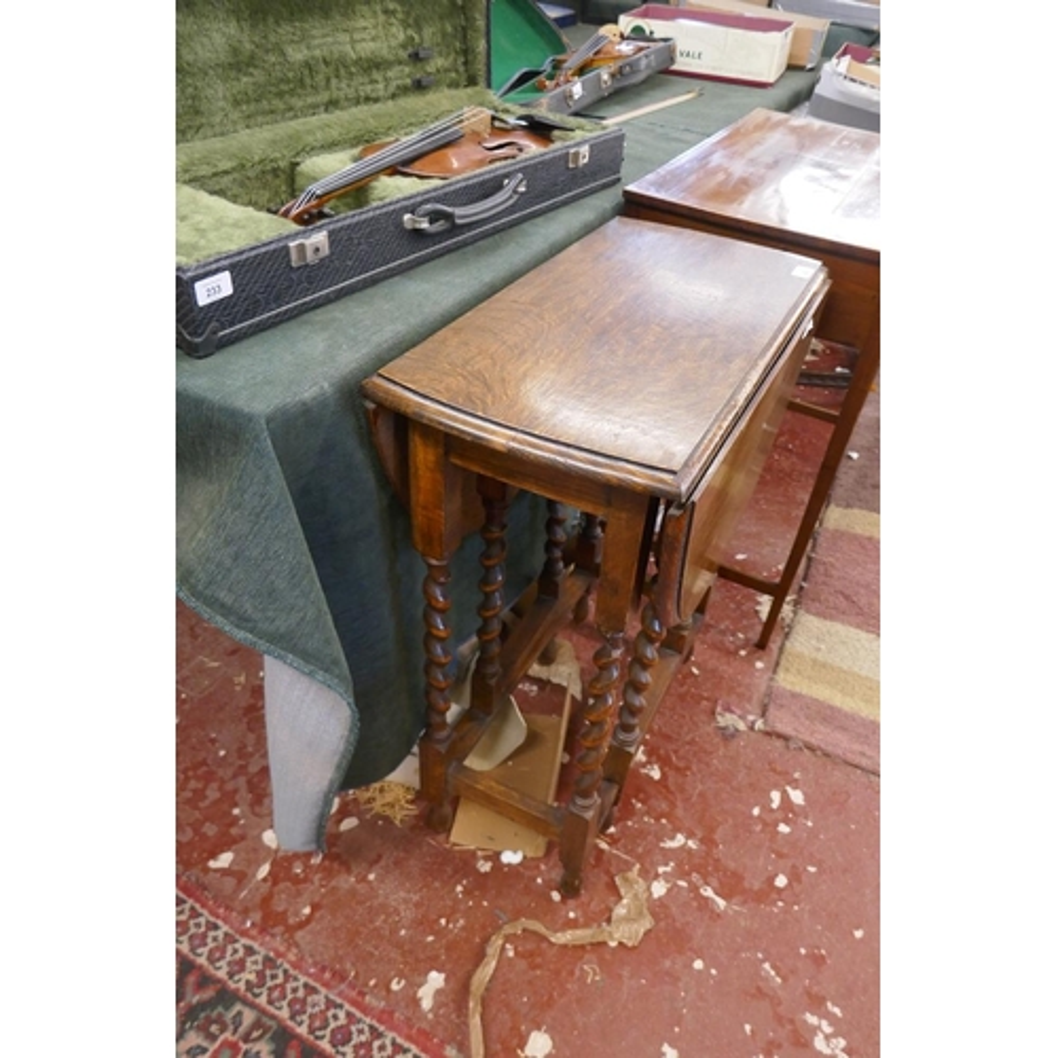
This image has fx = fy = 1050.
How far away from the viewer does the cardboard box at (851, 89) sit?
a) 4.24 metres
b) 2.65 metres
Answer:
b
